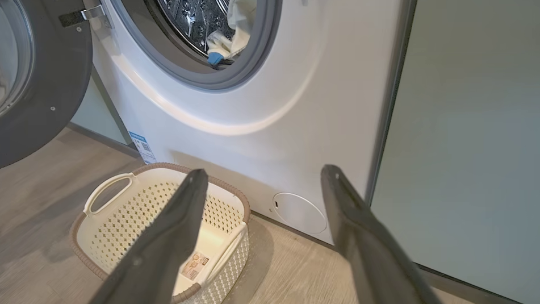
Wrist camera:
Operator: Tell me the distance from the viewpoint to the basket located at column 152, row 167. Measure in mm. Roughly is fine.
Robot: 565 mm
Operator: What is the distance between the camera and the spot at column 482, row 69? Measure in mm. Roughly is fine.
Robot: 232 mm
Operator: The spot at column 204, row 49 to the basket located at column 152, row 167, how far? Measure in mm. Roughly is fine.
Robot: 263 mm
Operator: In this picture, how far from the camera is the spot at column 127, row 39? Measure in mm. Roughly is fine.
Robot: 475 mm
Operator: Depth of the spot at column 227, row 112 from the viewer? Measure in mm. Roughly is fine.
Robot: 462 mm
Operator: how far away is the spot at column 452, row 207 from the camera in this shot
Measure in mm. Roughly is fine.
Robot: 334 mm
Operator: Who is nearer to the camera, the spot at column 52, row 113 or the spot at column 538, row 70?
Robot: the spot at column 538, row 70
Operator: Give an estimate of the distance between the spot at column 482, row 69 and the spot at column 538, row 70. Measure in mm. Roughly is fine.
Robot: 39 mm
